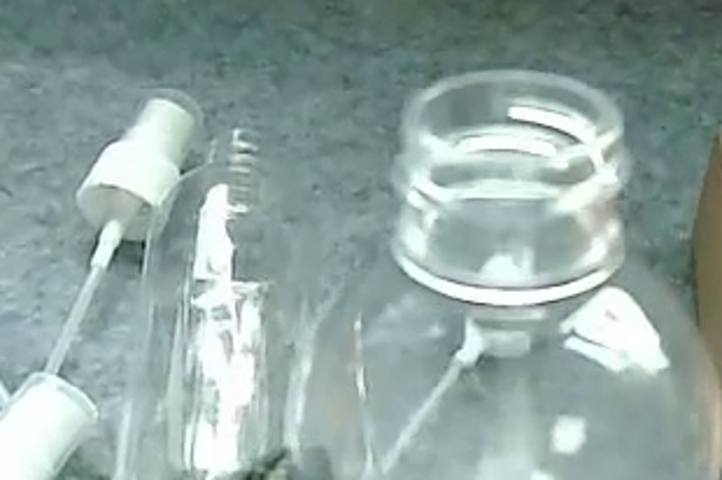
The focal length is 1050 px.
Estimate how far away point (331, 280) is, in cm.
28.1
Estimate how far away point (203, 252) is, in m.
0.284
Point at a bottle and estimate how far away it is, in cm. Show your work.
Pixel: (208, 392)
Edge pixels: (140, 332), (288, 354)
Size in pixels = √((288 - 140)² + (354 - 332)²) = 150 px
Real size ≈ 3.8 cm
Distance = focal length × real size / size in pixels = 1050 × 3.8 / 150 = 26.6 cm
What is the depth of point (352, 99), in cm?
33.0
